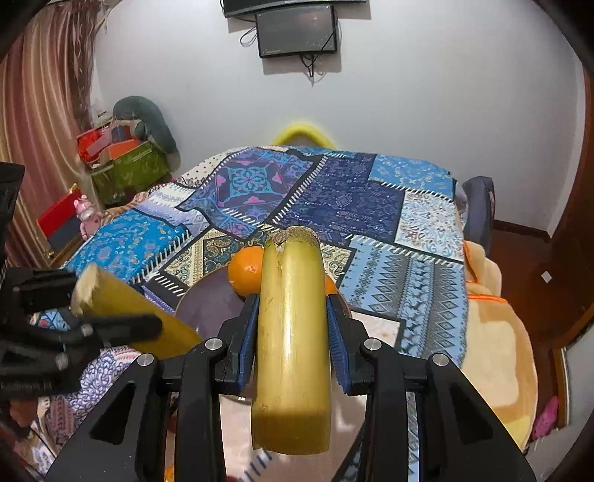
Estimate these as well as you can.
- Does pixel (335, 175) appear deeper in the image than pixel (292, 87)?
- no
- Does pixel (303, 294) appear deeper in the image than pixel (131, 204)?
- no
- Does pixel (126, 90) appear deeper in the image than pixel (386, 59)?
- yes
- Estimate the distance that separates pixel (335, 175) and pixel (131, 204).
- approx. 89.5 cm
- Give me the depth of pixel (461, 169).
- approx. 102.6 cm
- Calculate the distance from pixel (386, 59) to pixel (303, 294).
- approx. 126.4 cm
